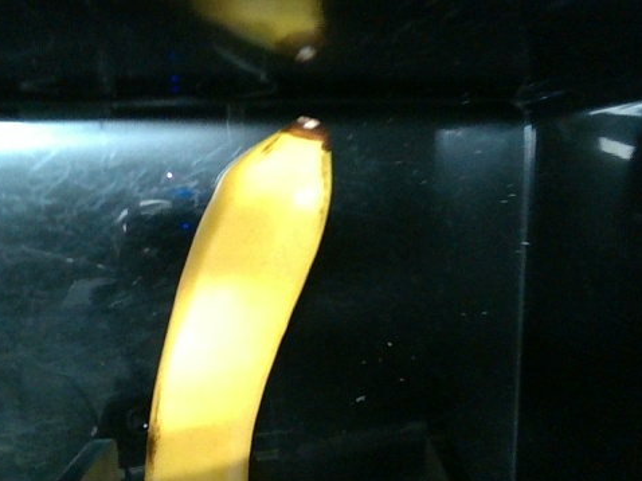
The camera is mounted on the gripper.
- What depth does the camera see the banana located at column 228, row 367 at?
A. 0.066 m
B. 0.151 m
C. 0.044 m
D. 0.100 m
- B
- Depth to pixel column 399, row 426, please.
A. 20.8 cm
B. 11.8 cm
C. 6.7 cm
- A
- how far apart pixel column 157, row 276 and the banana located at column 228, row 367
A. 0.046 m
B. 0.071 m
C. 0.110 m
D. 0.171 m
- A
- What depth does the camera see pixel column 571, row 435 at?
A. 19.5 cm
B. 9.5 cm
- A
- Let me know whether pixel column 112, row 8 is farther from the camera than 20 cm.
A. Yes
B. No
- B
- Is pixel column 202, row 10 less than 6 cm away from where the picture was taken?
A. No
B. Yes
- A
